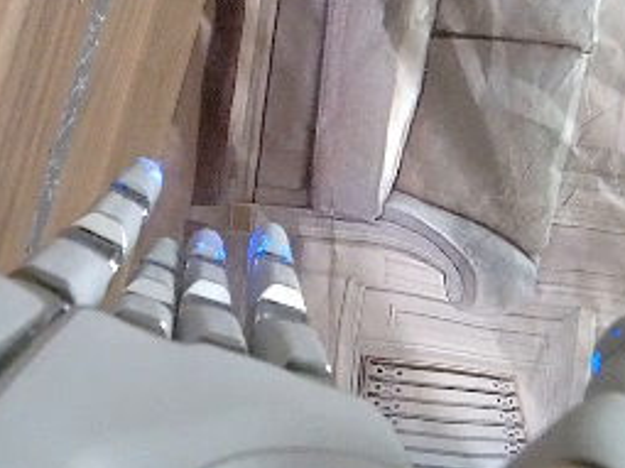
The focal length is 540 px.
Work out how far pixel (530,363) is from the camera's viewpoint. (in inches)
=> 22.6 inches.
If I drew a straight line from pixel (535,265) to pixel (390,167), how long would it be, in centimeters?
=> 17.3 centimeters.
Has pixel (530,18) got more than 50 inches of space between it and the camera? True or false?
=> False.
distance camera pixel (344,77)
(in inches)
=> 20.7 inches.
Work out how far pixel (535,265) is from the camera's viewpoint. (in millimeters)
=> 564 millimeters.
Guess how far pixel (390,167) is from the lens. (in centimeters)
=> 53.9 centimeters.
